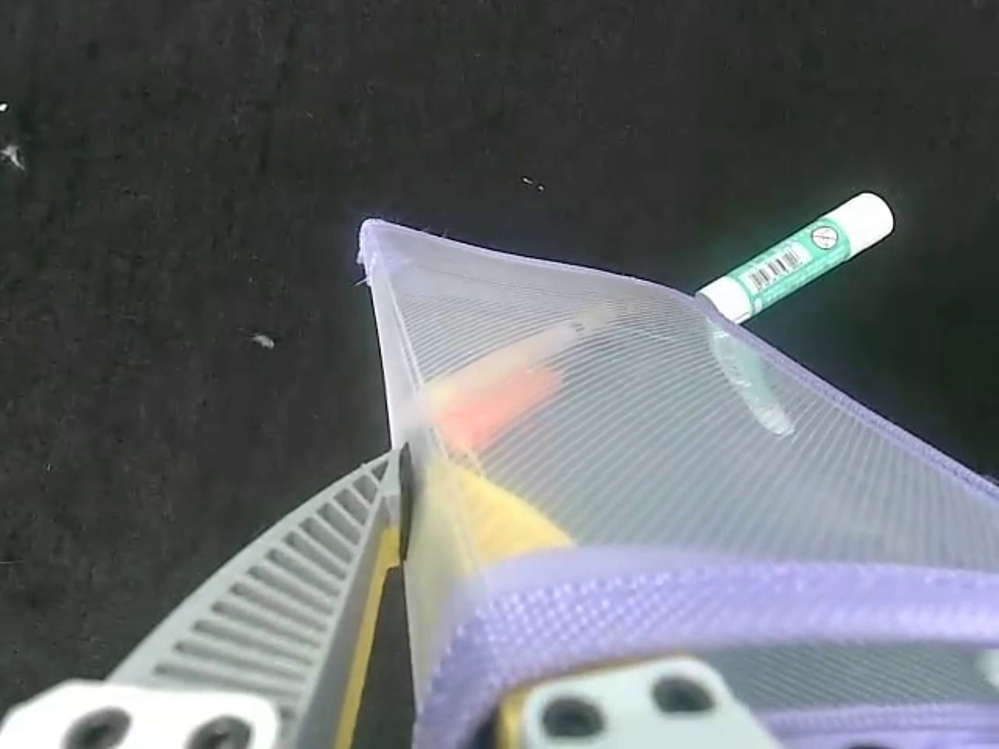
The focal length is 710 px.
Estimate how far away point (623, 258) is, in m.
0.288
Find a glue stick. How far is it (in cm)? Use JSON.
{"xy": [798, 253], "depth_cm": 29.2}
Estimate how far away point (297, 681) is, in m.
0.080
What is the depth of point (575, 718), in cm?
7.2
